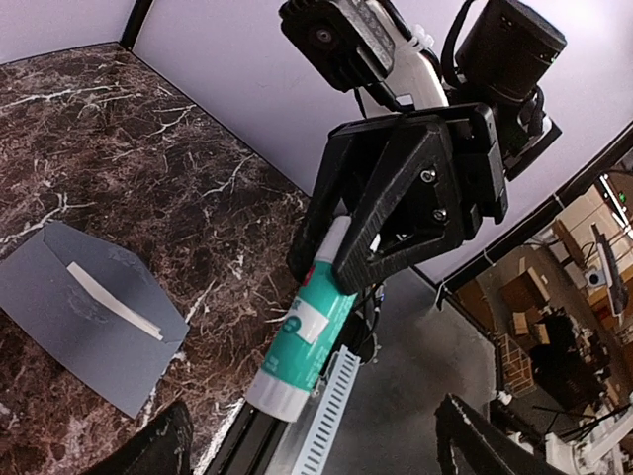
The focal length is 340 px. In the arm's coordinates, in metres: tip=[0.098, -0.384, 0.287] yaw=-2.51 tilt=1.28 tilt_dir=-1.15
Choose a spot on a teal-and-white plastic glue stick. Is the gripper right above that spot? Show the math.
Teal-and-white plastic glue stick: at (280, 390)
Spot straight below the gripper: (151, 466)
Error right in the image ≈ 0.002 m
Error up in the image ≈ 0.018 m
Image right, in the arm's axes = (cos(yaw), sin(yaw)) = (cos(-2.51), sin(-2.51)) = (-0.807, -0.590)
Image up, in the arm's axes = (-sin(yaw), cos(yaw)) = (0.590, -0.807)
Move = error right × image right + error up × image up = 0.002 × (-0.807, -0.590) + 0.018 × (0.590, -0.807) = (0.009, -0.016) m
Goal = tip + move = (0.098, -0.384) + (0.009, -0.016) = (0.107, -0.400) m
Length of the move = √(0.009² + (-0.016)²) = 0.018 m
Lined up (within 0.02 m)? 0.018 < 0.02, so yes
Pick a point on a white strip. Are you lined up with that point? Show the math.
White strip: at (93, 287)
Spot straight below the gripper: (151, 466)
Error right in the image ≈ -0.110 m
Error up in the image ≈ 0.167 m
Image right, in the arm's axes = (cos(yaw), sin(yaw)) = (cos(-2.51), sin(-2.51)) = (-0.807, -0.590)
Image up, in the arm's axes = (-sin(yaw), cos(yaw)) = (0.590, -0.807)
Move = error right × image right + error up × image up = -0.110 × (-0.807, -0.590) + 0.167 × (0.590, -0.807) = (0.187, -0.070) m
Goal = tip + move = (0.098, -0.384) + (0.187, -0.070) = (0.285, -0.454) m
Length of the move = √(0.187² + (-0.070)²) = 0.200 m
Lined up (within 0.02 m)? 0.200 ≥ 0.02, so no
